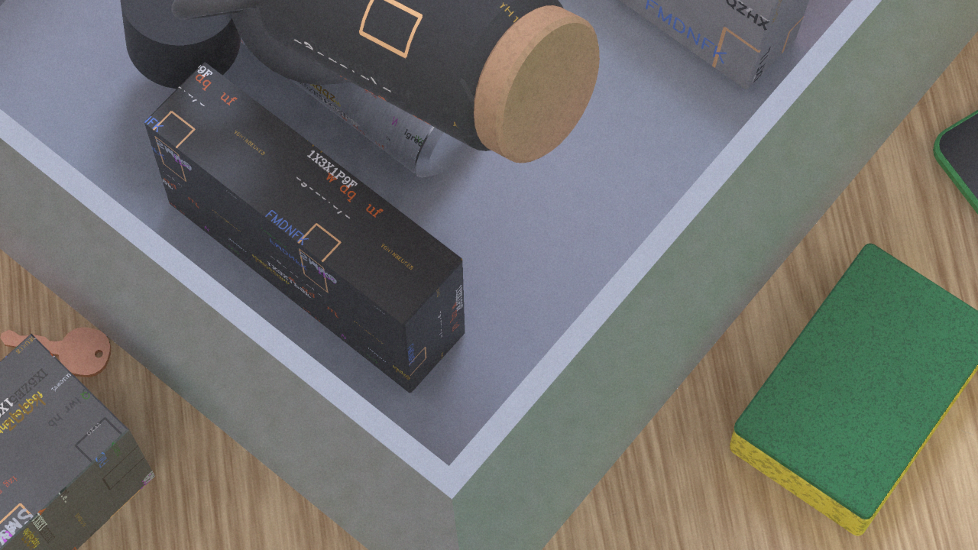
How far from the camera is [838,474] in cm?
102.6

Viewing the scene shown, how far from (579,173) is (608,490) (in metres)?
0.160

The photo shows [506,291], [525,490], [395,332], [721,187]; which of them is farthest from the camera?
[506,291]

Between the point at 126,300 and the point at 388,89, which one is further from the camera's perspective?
the point at 126,300

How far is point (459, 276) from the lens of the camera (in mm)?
1020

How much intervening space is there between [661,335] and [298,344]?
0.205m

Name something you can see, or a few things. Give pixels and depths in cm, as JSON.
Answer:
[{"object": "jar", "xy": [456, 63], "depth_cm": 87.9}, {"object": "key", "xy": [72, 349], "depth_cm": 109.0}]

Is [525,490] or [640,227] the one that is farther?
[640,227]

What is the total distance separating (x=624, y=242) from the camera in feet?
3.623

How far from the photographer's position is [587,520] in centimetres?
105.7

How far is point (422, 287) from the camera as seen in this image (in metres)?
1.004

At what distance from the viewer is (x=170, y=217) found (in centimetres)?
111.5

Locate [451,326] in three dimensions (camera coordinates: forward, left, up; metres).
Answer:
(1.061, 0.018, -0.024)

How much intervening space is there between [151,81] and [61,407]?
20.7 centimetres

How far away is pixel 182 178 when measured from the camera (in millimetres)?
1063

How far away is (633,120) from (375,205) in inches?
6.65

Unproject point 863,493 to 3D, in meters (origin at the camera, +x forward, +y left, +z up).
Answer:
(1.022, -0.167, -0.098)

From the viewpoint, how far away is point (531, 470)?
3.018ft
